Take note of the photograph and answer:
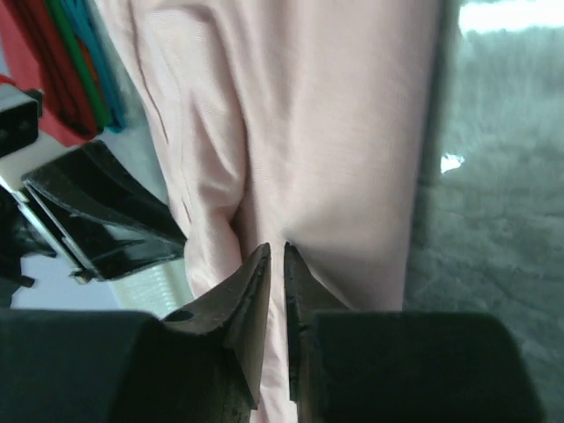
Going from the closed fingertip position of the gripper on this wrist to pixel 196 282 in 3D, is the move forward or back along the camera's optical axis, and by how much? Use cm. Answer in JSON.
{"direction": "forward", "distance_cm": 4.8}

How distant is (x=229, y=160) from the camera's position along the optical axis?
0.15 meters

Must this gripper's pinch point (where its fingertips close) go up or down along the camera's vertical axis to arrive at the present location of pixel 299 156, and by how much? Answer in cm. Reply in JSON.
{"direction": "up", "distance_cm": 3.7}

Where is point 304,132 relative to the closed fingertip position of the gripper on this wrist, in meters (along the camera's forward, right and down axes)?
(-0.035, 0.010, -0.044)

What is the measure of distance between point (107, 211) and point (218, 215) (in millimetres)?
140

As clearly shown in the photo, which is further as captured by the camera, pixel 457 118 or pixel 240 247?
pixel 240 247

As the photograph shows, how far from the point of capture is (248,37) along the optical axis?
0.12 meters

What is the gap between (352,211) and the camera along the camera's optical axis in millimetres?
107

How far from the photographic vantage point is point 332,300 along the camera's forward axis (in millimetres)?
87

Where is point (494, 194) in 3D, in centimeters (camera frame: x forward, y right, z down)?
(7.4, 4.4, -0.3)

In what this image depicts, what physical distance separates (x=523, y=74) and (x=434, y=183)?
0.03 metres

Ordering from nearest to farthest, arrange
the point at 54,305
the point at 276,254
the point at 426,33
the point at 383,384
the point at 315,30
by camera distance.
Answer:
the point at 383,384
the point at 426,33
the point at 315,30
the point at 276,254
the point at 54,305

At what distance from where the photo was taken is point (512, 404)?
0.03 m

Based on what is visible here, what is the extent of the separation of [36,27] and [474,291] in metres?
0.43

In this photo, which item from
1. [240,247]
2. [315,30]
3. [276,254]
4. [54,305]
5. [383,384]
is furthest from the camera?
[54,305]

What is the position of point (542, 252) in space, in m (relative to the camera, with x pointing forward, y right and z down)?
(0.070, 0.052, 0.009)

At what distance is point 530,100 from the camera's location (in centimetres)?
6.2

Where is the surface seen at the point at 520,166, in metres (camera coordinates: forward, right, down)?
(0.067, 0.045, -0.009)

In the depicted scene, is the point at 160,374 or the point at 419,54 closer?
the point at 160,374

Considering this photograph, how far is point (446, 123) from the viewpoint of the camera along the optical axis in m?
0.08

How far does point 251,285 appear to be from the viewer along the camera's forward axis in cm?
10.7

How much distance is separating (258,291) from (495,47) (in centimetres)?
9.1

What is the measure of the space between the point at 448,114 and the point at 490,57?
1.4cm

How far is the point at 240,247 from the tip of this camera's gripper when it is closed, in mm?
45

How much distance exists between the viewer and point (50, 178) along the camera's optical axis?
253mm

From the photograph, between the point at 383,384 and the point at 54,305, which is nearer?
the point at 383,384

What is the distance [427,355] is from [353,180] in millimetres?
75
